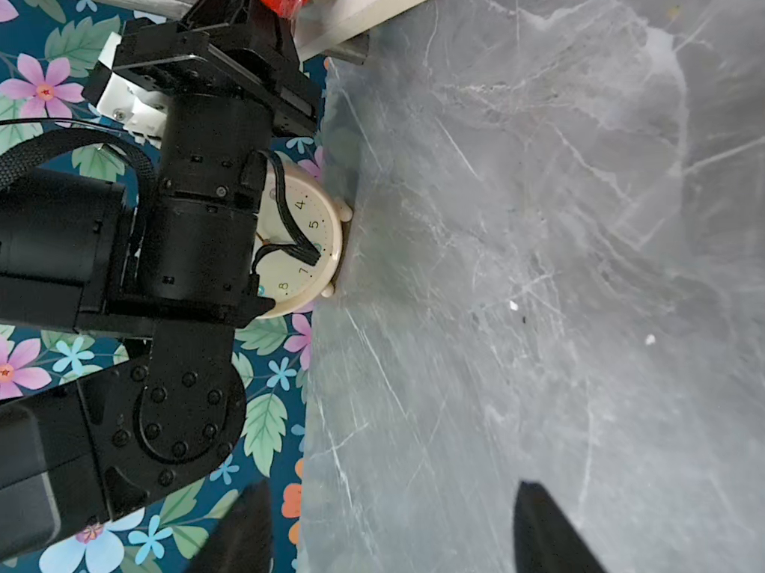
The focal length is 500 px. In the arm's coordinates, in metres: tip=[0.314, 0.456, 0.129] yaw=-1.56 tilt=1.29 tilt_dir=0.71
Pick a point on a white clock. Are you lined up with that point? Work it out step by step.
White clock: pixel (292, 283)
Going straight down, the gripper lands at: (752, 476)
Offset right in the image: about -0.320 m
Offset up in the image: about 0.120 m
Image right, in the arm's axes = (cos(yaw), sin(yaw)) = (cos(-1.56), sin(-1.56)) = (0.011, -1.000)
Image up, in the arm's axes = (-sin(yaw), cos(yaw)) = (1.000, 0.011)
Move = offset right * image right + offset up * image up = -0.320 * (0.011, -1.000) + 0.120 * (1.000, 0.011) = (0.116, 0.321) m
Goal = tip + move = (0.314, 0.456) + (0.116, 0.321) = (0.430, 0.777) m
Length of the move = sqrt(0.116^2 + 0.321^2) = 0.341 m
Lined up (within 0.02 m)? 0.341 >= 0.02, so no
